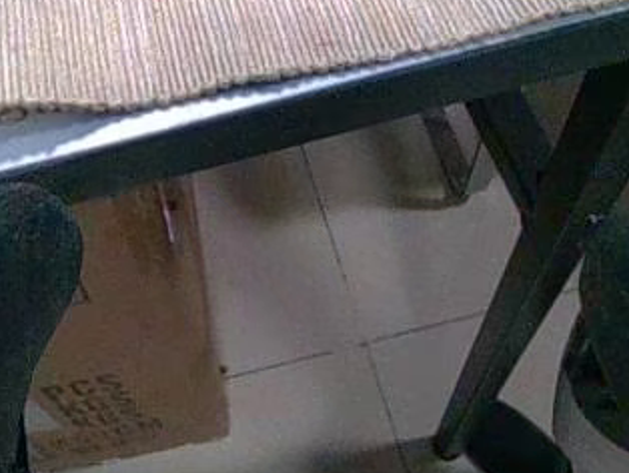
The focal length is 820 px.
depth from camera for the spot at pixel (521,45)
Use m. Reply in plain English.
The spot at pixel (521,45) is at a depth of 0.154 metres.
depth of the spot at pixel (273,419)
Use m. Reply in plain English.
Seen from the camera, the spot at pixel (273,419) lies at a depth of 0.815 metres.
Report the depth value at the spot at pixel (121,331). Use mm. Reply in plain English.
From where the picture was taken, the spot at pixel (121,331) is about 521 millimetres away.
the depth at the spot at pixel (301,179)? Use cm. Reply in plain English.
Relative to the camera, the spot at pixel (301,179) sits at a depth of 90.7 centimetres.
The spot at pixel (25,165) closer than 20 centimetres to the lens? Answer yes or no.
yes
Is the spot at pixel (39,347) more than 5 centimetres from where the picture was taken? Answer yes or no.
yes
